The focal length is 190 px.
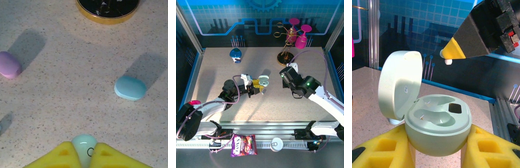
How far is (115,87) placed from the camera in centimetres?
35.9

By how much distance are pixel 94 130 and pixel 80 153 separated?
278mm

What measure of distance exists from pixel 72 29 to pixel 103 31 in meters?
0.072

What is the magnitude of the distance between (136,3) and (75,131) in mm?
320

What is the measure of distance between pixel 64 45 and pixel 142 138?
0.248 metres

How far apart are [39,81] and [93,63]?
4.67 inches

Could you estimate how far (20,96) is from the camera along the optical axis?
0.368 m

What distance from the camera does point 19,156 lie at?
0.330 metres

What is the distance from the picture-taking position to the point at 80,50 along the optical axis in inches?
16.11

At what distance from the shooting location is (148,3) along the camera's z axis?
46.3 centimetres

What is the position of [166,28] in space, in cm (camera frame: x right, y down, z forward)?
(19.3, -13.1, 43.9)

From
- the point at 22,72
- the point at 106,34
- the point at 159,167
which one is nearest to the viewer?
the point at 159,167

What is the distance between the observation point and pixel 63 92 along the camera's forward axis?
1.227 feet

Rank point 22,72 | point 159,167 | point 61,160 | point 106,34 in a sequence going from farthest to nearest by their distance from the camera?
1. point 106,34
2. point 22,72
3. point 159,167
4. point 61,160

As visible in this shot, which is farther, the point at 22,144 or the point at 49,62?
the point at 49,62

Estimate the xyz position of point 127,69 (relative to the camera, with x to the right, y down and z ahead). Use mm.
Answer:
(92, -30, 397)

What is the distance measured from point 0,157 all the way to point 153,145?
0.276 m

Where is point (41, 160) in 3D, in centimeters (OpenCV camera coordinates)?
(-1.7, 3.0, 7.3)

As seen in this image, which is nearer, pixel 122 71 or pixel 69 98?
pixel 69 98

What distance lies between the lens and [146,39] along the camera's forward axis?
16.74 inches

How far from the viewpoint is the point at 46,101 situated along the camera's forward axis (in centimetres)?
36.7

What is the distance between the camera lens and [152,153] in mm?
339

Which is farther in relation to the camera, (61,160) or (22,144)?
(22,144)
